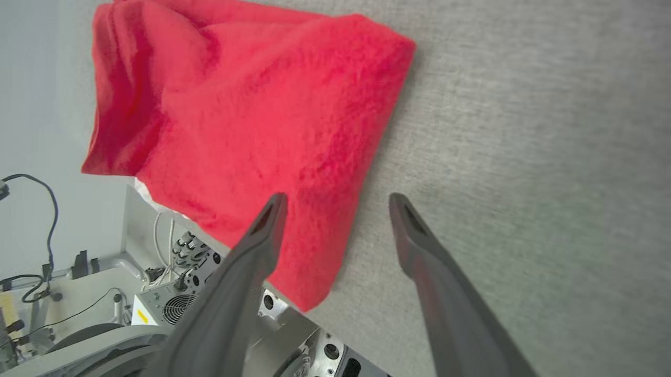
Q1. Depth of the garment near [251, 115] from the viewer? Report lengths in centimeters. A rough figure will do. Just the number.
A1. 15

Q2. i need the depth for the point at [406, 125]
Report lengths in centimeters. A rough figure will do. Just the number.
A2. 12

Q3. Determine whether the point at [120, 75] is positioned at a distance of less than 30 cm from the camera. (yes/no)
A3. Yes

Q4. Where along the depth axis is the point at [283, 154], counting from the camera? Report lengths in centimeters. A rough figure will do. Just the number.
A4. 15

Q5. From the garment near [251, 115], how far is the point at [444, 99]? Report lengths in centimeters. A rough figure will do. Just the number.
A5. 11

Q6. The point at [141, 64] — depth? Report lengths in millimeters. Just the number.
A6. 180

